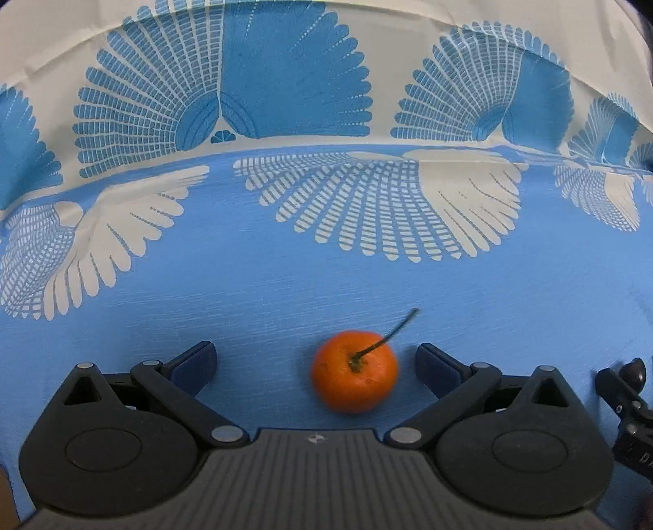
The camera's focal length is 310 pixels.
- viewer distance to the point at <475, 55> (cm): 21.5
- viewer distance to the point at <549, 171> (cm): 25.2
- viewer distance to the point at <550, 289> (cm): 17.4
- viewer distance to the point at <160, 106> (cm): 19.9
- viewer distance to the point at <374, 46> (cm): 20.5
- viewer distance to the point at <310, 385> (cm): 14.1
